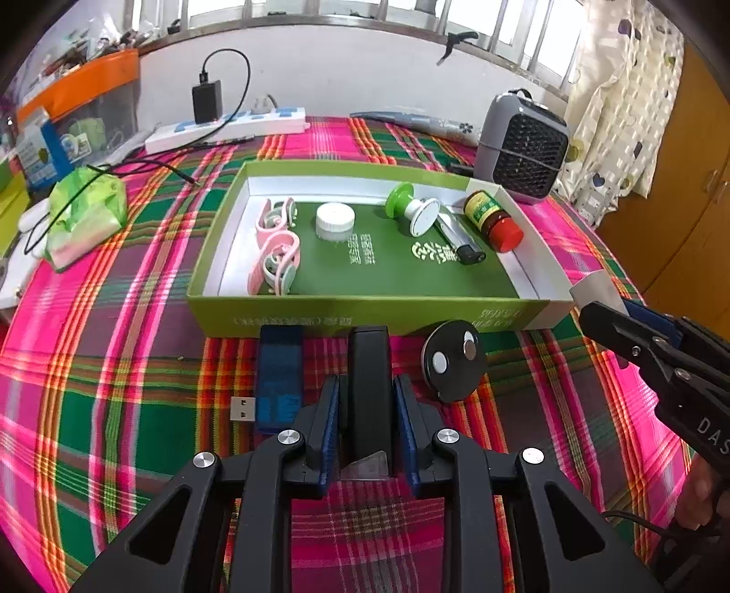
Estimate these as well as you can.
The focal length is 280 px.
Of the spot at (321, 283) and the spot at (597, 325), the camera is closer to the spot at (597, 325).
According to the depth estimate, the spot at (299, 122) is 32.5 centimetres from the camera.
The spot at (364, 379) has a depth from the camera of 10.8 centimetres.
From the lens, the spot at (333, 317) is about 13.5 centimetres away.
